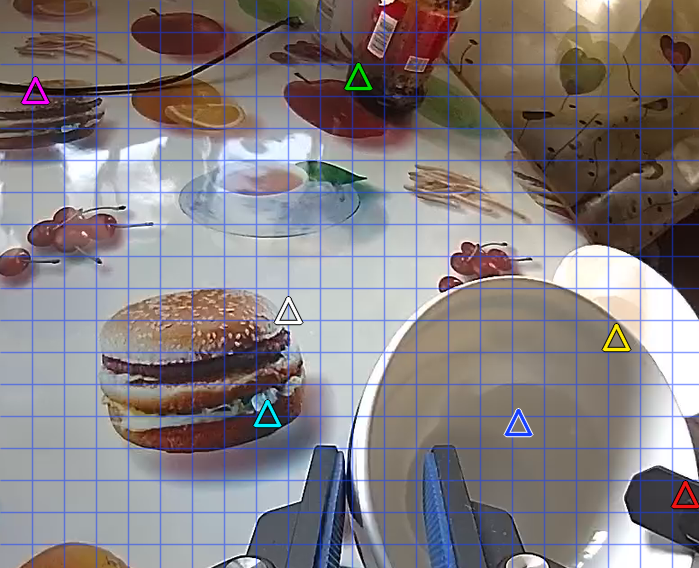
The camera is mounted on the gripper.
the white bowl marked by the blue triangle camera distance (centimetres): 16.0
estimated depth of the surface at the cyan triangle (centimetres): 23.9
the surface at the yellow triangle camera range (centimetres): 15.9
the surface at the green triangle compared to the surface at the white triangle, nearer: surface at the white triangle
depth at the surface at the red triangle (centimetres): 12.7
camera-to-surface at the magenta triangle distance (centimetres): 32.6
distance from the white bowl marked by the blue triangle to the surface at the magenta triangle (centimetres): 36.6
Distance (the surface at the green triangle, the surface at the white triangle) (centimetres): 22.4
